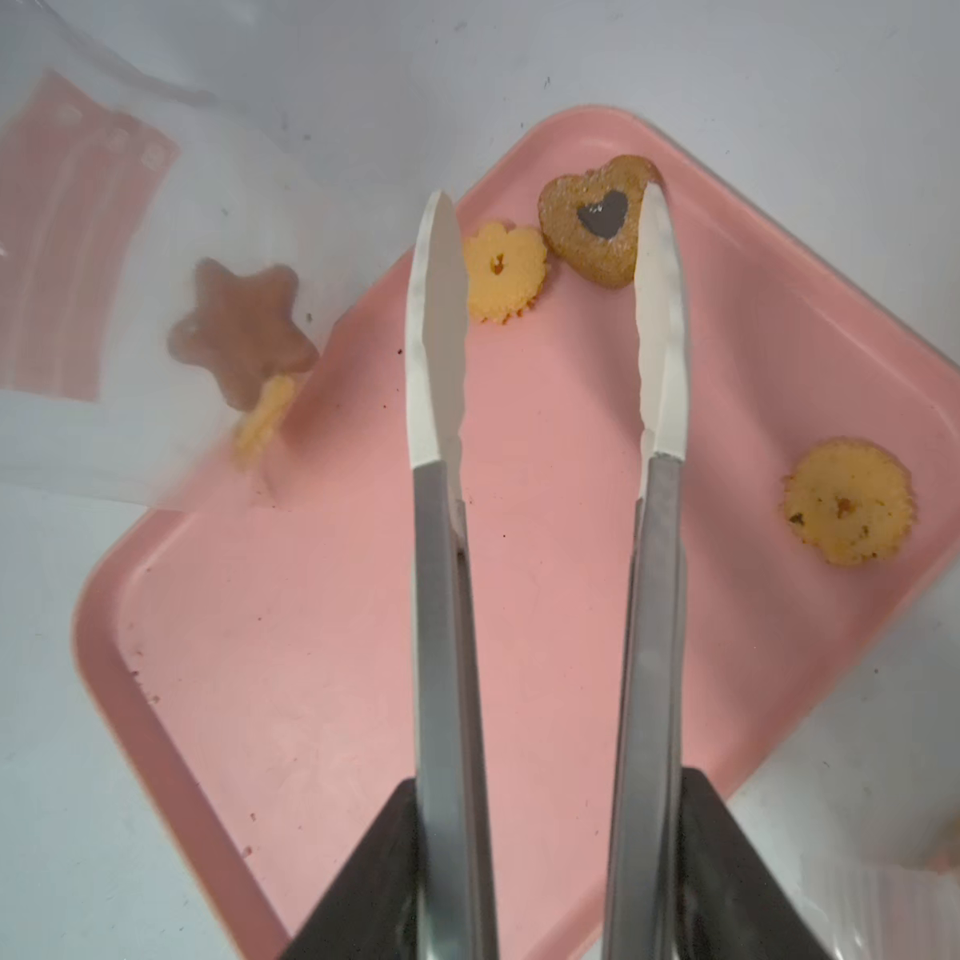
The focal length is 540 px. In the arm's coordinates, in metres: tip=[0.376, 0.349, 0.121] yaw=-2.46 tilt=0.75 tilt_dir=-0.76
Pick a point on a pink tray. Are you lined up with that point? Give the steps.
Pink tray: at (538, 666)
Where the gripper would land, going straight down: (555, 736)
Offset right in the image ≈ -0.007 m
Offset up in the image ≈ 0.022 m
Image right, in the arm's axes = (cos(yaw), sin(yaw)) = (cos(-2.46), sin(-2.46)) = (-0.777, -0.630)
Image up, in the arm's axes = (-sin(yaw), cos(yaw)) = (0.630, -0.777)
Move = offset right × image right + offset up × image up = -0.007 × (-0.777, -0.630) + 0.022 × (0.630, -0.777) = (0.019, -0.013) m
New position = tip + move = (0.376, 0.349) + (0.019, -0.013) = (0.395, 0.336) m
Length of the move = √(0.019² + (-0.013)²) = 0.023 m
Lined up (within 0.02 m)? 0.023 ≥ 0.02, so no
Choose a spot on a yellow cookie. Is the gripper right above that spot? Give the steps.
Yellow cookie: at (266, 422)
Where the gripper would land, going straight down: (555, 736)
Offset right in the image ≈ -0.117 m
Offset up in the image ≈ 0.110 m
Image right, in the arm's axes = (cos(yaw), sin(yaw)) = (cos(-2.46), sin(-2.46)) = (-0.777, -0.630)
Image up, in the arm's axes = (-sin(yaw), cos(yaw)) = (0.630, -0.777)
Move = offset right × image right + offset up × image up = -0.117 × (-0.777, -0.630) + 0.110 × (0.630, -0.777) = (0.160, -0.012) m
New position = tip + move = (0.376, 0.349) + (0.160, -0.012) = (0.536, 0.337) m
Length of the move = √(0.160² + (-0.012)²) = 0.160 m
Lined up (within 0.02 m)? 0.160 ≥ 0.02, so no
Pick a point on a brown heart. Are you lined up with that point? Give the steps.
Brown heart: at (598, 222)
Where the gripper would land, going straight down: (555, 736)
Offset right in the image ≈ 0.021 m
Offset up in the image ≈ 0.189 m
Image right, in the arm's axes = (cos(yaw), sin(yaw)) = (cos(-2.46), sin(-2.46)) = (-0.777, -0.630)
Image up, in the arm's axes = (-sin(yaw), cos(yaw)) = (0.630, -0.777)
Move = offset right × image right + offset up × image up = 0.021 × (-0.777, -0.630) + 0.189 × (0.630, -0.777) = (0.103, -0.160) m
New position = tip + move = (0.376, 0.349) + (0.103, -0.160) = (0.479, 0.189) m
Length of the move = √(0.103² + (-0.160)²) = 0.190 m
Lined up (within 0.02 m)? 0.190 ≥ 0.02, so no
